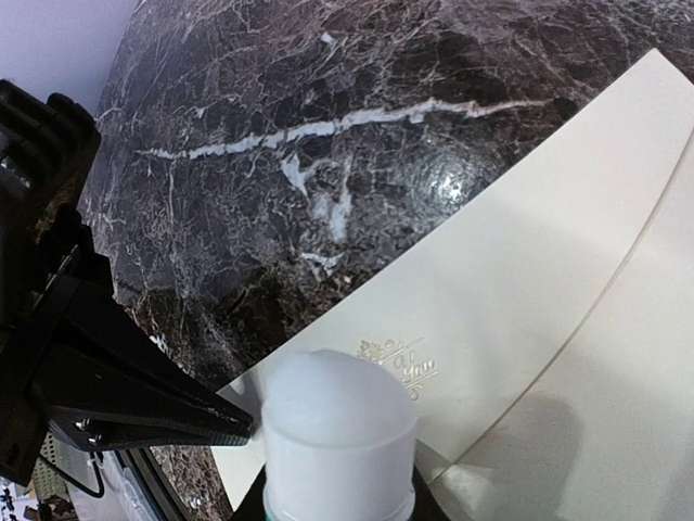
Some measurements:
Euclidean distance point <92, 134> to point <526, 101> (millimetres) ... 102
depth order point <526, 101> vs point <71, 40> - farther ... point <71, 40>
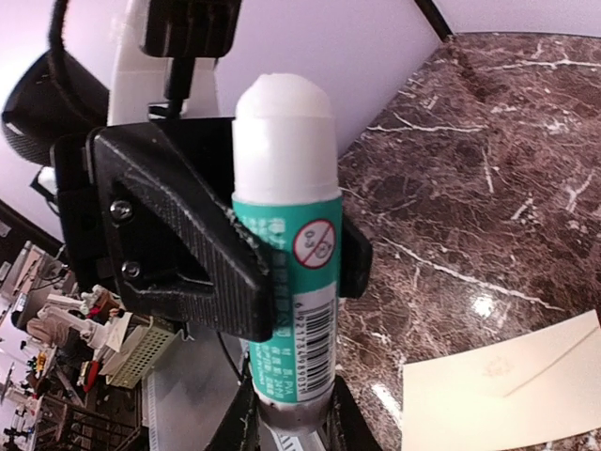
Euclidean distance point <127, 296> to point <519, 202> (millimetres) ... 408
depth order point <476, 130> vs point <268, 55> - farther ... point <268, 55>
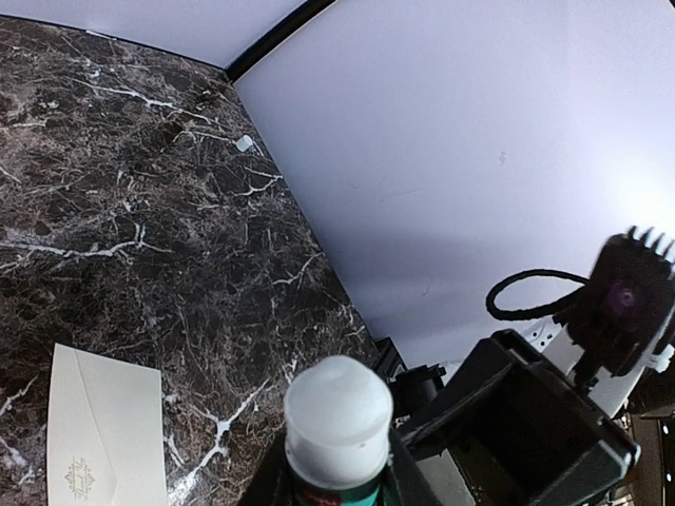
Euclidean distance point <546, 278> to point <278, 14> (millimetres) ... 791
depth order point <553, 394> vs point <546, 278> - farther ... point <546, 278>
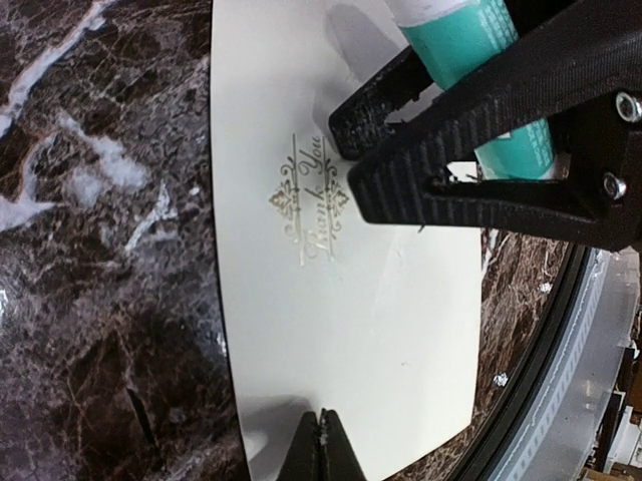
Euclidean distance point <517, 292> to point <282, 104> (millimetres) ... 155
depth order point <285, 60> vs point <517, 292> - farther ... point <517, 292>
